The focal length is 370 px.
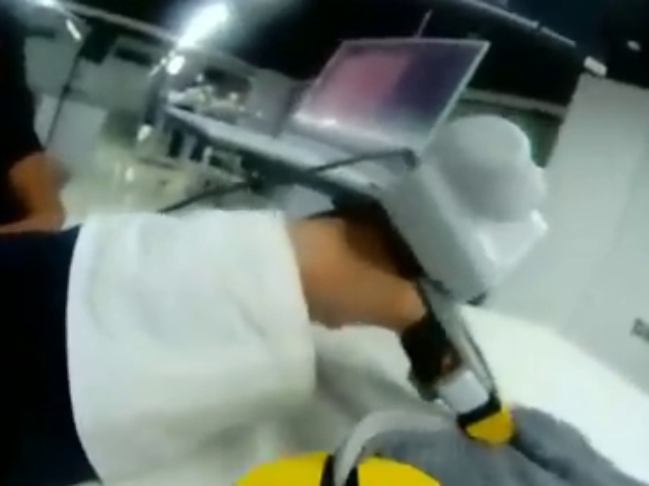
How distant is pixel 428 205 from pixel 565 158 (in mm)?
2809

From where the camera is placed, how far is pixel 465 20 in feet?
1.50

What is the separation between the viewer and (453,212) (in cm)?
15.8

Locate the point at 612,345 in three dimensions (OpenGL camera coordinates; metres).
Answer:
(1.963, -0.636, -1.937)

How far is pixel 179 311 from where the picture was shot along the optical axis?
121mm

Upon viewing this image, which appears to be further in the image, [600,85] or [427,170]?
[600,85]

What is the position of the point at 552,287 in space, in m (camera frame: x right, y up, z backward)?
(1.568, -0.268, -2.240)

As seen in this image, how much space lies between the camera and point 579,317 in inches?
83.97

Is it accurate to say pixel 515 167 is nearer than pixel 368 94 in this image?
Yes

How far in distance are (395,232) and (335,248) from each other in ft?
0.10

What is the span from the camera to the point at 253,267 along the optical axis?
137 mm

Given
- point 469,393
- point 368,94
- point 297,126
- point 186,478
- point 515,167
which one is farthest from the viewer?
point 297,126

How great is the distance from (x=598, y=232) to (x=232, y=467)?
2691mm

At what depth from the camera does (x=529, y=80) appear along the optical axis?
10.185ft

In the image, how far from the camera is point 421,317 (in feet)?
0.56

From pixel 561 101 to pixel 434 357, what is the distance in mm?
3700

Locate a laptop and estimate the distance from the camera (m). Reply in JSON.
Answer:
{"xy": [382, 91], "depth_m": 0.526}

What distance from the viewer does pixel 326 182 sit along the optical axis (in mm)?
401
